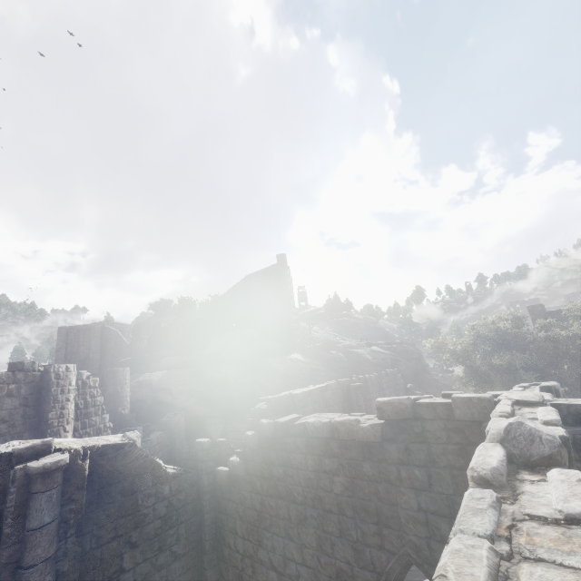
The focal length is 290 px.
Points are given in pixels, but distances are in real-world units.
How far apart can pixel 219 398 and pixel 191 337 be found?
59.3ft

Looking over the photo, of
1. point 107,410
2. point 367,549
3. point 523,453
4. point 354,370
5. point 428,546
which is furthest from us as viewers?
point 354,370

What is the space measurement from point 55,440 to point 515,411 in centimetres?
1025

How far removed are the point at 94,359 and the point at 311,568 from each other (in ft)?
127

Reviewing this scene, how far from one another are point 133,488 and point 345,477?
6.06 metres

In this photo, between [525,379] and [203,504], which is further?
[525,379]

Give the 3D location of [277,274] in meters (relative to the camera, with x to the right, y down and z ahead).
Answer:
(-1.72, -2.07, 37.94)

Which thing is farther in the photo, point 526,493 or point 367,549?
point 367,549

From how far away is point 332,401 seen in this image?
1616 cm

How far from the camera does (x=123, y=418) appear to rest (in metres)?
22.4

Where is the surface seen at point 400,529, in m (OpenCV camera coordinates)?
(2.20, 4.77, 5.79)

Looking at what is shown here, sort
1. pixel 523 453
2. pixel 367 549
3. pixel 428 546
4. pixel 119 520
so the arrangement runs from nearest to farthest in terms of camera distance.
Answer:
pixel 523 453 → pixel 428 546 → pixel 367 549 → pixel 119 520

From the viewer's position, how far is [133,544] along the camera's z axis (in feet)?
25.7

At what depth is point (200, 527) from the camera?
9234mm

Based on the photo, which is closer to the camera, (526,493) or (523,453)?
(526,493)

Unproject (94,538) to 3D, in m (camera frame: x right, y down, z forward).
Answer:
(-4.91, 6.23, 7.29)

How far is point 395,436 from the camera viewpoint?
19.9ft

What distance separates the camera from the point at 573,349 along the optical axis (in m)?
21.2

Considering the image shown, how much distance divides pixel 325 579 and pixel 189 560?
462cm

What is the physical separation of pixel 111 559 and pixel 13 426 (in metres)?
7.60

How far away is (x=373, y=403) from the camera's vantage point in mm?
19656

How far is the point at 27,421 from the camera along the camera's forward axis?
39.1 ft

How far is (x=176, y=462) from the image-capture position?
2081cm
